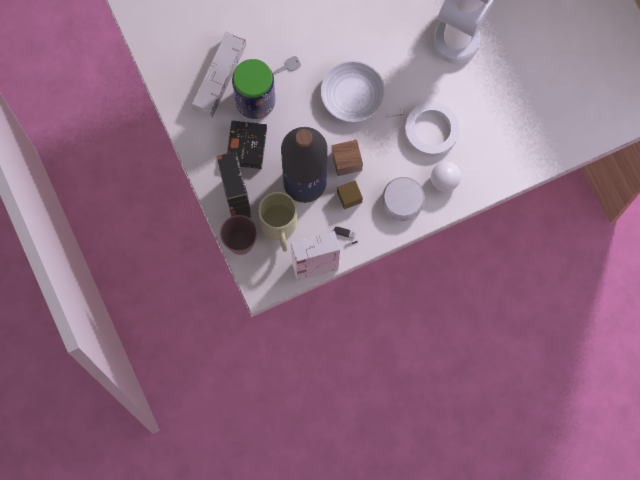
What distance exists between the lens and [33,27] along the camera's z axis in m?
4.08

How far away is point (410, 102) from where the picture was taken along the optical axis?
10.068 ft

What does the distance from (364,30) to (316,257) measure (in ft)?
1.83

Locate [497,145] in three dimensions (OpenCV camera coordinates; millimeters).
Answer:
(362, -193, 3049)

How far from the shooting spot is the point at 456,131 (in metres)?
3.03

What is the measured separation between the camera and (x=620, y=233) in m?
3.96

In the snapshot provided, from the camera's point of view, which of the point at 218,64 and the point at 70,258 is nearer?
the point at 218,64

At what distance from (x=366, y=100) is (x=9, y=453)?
56.47 inches

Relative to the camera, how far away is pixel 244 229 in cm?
299.1

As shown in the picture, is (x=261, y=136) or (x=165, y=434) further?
(x=165, y=434)

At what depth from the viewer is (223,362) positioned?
3877 mm

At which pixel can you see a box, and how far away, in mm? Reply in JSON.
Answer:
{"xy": [234, 184], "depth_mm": 2840}

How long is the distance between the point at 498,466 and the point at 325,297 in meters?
0.62

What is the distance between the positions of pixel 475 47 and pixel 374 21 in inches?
8.64

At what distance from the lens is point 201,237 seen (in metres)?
3.95

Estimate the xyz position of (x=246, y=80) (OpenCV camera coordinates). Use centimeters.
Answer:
(-14.4, -31.2, 292.4)

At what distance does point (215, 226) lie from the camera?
3007mm
